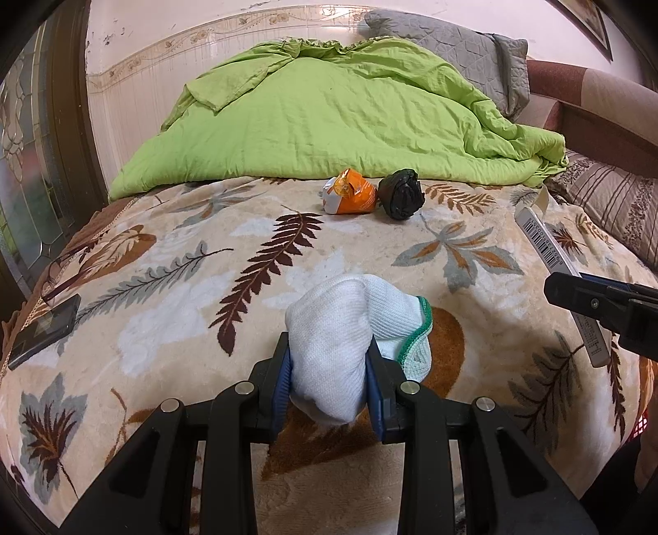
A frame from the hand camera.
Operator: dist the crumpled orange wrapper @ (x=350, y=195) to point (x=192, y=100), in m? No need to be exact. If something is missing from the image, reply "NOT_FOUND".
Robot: About 0.57m.
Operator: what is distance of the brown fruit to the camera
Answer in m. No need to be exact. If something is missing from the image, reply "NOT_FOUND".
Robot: NOT_FOUND
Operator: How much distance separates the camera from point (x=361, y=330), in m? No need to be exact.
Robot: About 0.10m.
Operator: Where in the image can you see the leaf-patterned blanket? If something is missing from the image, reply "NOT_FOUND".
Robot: (x=164, y=288)
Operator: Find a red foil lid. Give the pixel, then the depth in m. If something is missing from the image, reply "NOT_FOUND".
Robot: NOT_FOUND
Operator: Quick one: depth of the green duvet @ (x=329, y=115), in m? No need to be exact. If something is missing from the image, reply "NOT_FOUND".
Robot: About 0.50m.
